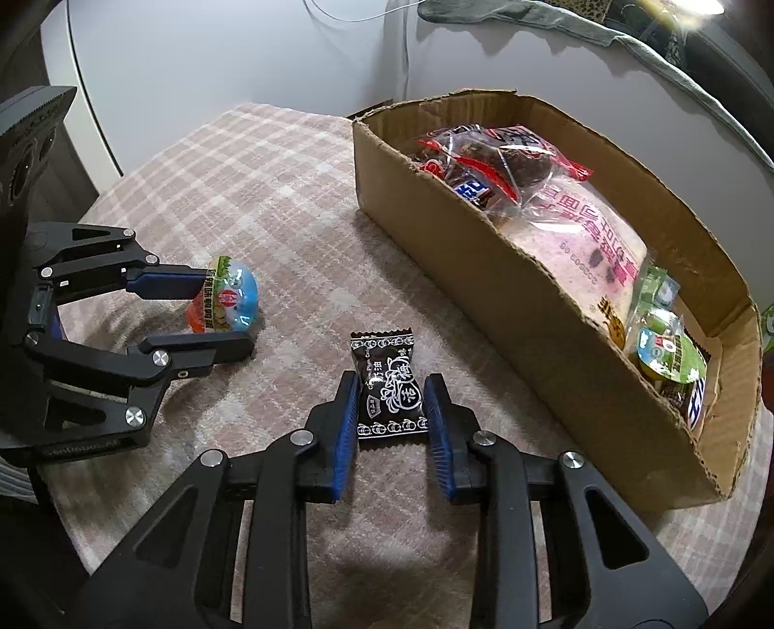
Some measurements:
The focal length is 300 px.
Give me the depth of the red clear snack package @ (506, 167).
10.8 cm
